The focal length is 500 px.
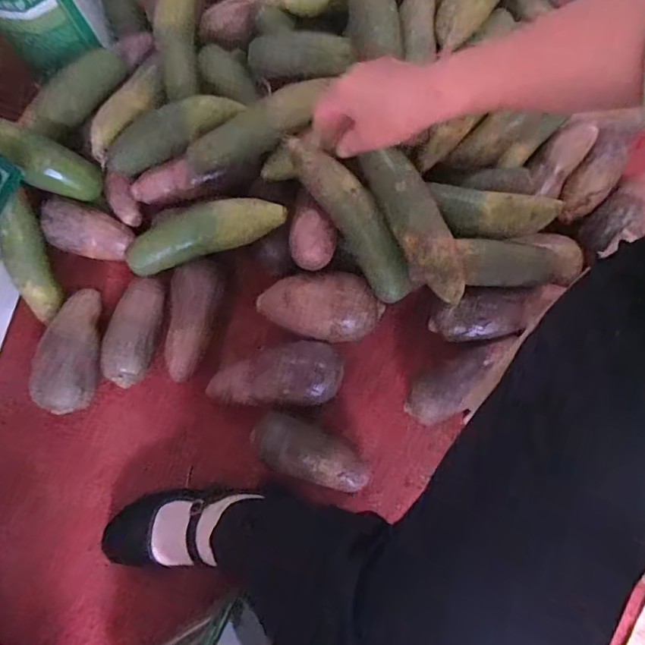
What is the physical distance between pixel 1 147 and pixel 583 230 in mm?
760

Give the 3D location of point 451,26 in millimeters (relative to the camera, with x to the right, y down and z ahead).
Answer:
(152, -349, 586)

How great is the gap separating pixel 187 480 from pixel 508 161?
0.600 m

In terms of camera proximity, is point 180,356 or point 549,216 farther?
point 180,356

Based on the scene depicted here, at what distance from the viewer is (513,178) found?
63.3cm

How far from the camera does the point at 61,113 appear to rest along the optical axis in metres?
0.683

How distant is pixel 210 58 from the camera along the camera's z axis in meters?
0.662

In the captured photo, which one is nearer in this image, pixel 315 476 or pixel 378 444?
pixel 315 476

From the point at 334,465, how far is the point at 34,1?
714 millimetres

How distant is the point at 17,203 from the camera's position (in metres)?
0.626

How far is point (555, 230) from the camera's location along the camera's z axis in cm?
69.0

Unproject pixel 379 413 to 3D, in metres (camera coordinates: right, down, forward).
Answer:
(0.077, 0.124, 0.677)

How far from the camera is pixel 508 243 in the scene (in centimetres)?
62.0

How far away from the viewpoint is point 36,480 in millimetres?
677

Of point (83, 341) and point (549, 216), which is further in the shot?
point (83, 341)

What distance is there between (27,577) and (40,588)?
2.3cm

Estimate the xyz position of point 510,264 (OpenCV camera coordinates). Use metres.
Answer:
(0.236, -0.073, 0.625)

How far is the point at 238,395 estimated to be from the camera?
0.632m

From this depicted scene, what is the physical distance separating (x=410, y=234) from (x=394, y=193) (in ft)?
0.180

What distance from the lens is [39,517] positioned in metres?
0.660

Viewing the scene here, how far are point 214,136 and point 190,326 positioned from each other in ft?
0.807
